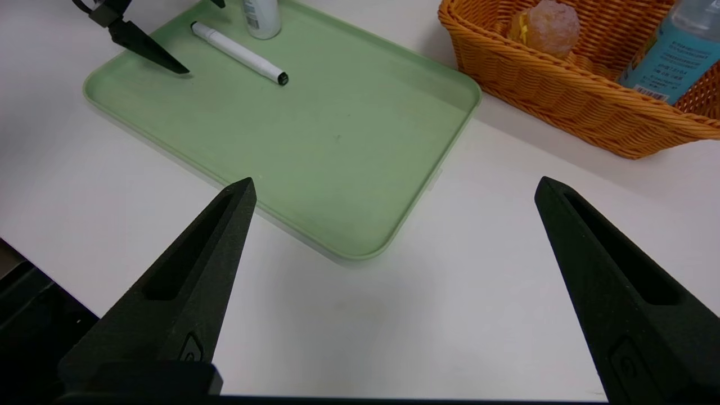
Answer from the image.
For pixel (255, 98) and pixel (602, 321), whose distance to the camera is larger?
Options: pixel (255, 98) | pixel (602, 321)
pixel (255, 98)
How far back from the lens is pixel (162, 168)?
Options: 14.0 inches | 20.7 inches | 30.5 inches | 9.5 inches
14.0 inches
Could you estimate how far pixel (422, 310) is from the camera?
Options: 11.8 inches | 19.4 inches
11.8 inches
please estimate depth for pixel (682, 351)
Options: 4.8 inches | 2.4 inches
2.4 inches
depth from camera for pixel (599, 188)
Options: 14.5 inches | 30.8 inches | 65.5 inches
14.5 inches
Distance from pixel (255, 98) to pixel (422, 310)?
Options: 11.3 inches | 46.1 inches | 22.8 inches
11.3 inches
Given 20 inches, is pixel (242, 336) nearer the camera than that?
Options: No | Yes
Yes
